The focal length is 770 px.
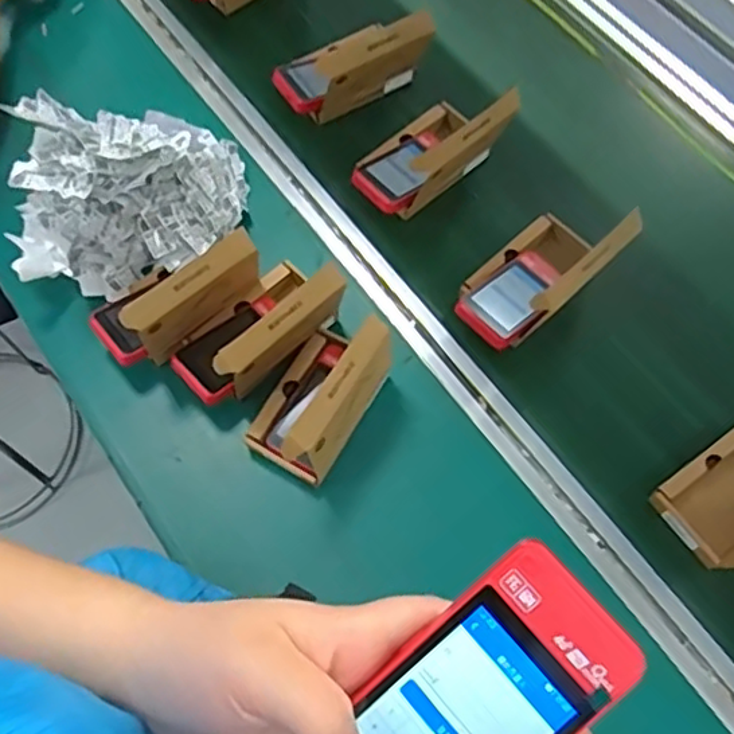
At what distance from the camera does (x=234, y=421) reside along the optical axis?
749mm

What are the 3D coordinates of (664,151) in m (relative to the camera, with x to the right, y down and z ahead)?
(0.471, -0.341, 1.220)

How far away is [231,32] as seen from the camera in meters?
0.96

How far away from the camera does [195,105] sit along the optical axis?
910 mm

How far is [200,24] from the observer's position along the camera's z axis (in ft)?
3.16

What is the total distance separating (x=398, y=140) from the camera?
86.0 cm

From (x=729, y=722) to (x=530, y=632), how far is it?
1.608 feet

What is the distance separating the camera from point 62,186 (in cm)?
67.1

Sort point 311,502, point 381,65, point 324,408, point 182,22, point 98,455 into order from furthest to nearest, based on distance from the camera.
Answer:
point 98,455 > point 182,22 > point 381,65 > point 311,502 > point 324,408

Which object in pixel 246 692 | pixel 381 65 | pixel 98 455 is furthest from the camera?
pixel 98 455

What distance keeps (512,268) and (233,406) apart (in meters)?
0.31

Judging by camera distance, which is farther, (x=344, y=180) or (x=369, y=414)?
(x=344, y=180)

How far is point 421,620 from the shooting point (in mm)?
300

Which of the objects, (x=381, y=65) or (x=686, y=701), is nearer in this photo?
(x=686, y=701)

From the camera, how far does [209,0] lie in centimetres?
94.7

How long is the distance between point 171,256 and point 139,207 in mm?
62

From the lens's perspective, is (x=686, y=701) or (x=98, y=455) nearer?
(x=686, y=701)

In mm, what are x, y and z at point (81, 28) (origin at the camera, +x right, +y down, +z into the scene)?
(-360, -426, 972)

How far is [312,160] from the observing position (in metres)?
0.89

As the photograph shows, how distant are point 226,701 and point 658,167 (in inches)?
46.64

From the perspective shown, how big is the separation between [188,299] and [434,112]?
38.3cm

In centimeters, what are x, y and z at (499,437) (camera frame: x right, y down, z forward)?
(12.7, 6.8, 73.8)

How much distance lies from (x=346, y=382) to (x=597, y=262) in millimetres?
262
